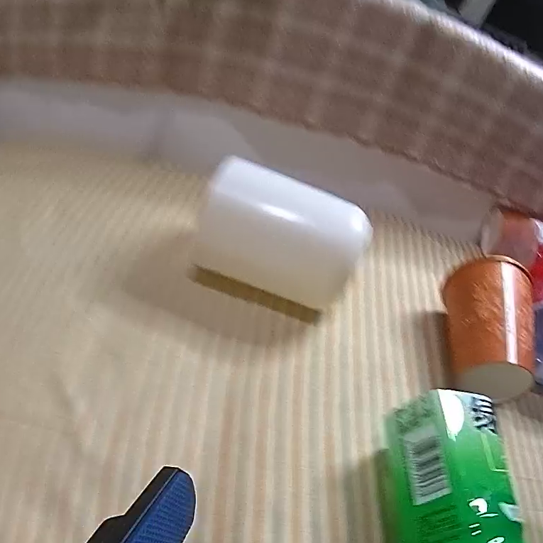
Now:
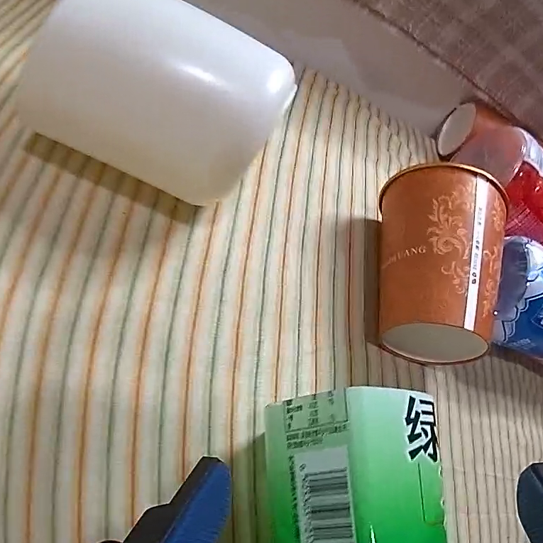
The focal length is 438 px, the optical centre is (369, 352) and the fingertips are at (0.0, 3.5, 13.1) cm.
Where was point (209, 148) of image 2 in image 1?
[325, 271]
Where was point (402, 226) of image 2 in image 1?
[456, 305]
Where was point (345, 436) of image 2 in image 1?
[433, 418]
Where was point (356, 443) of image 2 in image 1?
[440, 421]
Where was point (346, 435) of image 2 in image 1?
[434, 417]
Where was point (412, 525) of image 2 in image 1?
[483, 469]
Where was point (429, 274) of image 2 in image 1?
[479, 333]
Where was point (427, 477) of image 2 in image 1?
[490, 441]
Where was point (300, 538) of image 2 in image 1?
[411, 485]
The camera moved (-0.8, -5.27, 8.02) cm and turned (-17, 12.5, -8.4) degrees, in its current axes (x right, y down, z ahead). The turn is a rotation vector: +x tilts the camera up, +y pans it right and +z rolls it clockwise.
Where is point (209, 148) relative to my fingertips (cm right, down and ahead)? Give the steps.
Match in image 1: (325, 271)
Lens distortion: too large to triangulate
Estimated depth ≈ 13.2 cm
Right of the camera ≈ -5.5 cm
Down from the camera ≈ -7.0 cm
From the fingertips = (right, down, depth) - fingertips = (-5.5, -7.0, 13.2) - (0.0, 3.5, 13.1) = (-5.5, -10.5, 0.1) cm
Is that point where the fingertips would close? no
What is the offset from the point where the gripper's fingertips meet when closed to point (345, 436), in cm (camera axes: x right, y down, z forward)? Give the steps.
Match in image 1: (433, 418)
Lens distortion: small
Corrected for the turn = (433, 418) rotated by (17, -12.5, 8.4) degrees = (336, 289)
Shift in y = 289 - 436 = -147 px
Pixels from centre = 289 - 352 = -63 px
Depth = (focal length × move down - pixels from centre × move ahead) / shift = (438 × (-5.27) - (-63) × 8.02) / (-147) = (-2308.26 - (-505.26)) / (-147) = -1803 / (-147) = 12.3 cm
Right of the camera = (x - centre x) × depth / focal length = (345 - 369) × 12.3 / 438 = -0.7 cm
Down from the camera = (y - centre y) × depth / focal length = (436 - 352) × 12.3 / 438 = 2.4 cm
From the fingertips = (right, down, depth) - fingertips = (-0.7, 2.4, 12.3) - (0.0, 3.5, 13.1) = (-0.7, -1.1, -0.8) cm
Is that point where the fingertips would close? maybe
